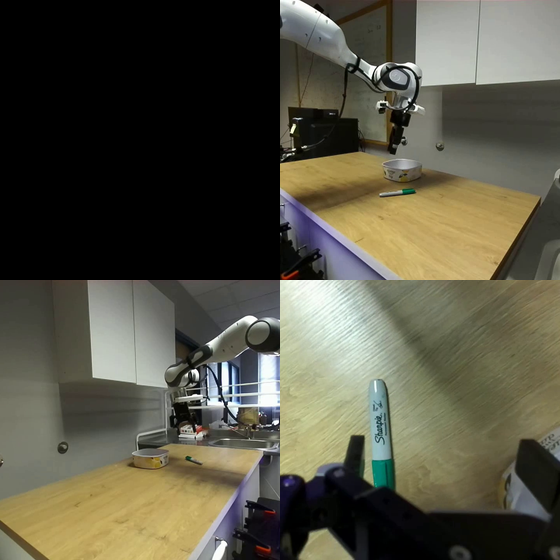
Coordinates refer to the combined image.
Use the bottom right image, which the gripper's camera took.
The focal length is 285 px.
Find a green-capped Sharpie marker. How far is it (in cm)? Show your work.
Position in the image: (379, 424)
Endpoints: (370, 435), (391, 434)
Size in pixels = √((391 - 370)² + (435 - 434)²) = 21 px
Physical size ≈ 2.3 cm
Depth = focal length · physical size / size in pixels = 285 · 2.3 / 21 = 31.2 cm
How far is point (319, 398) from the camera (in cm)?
32.5
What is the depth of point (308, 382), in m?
0.33
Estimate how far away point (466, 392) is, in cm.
31.1
